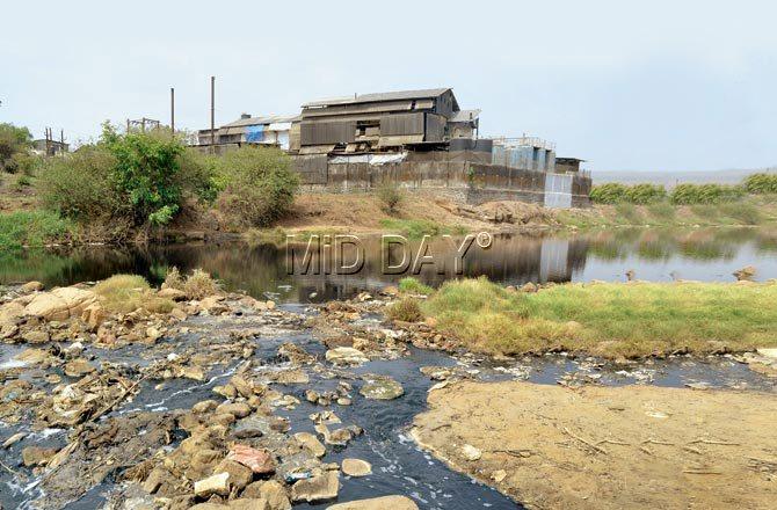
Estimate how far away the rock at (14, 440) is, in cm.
725.8
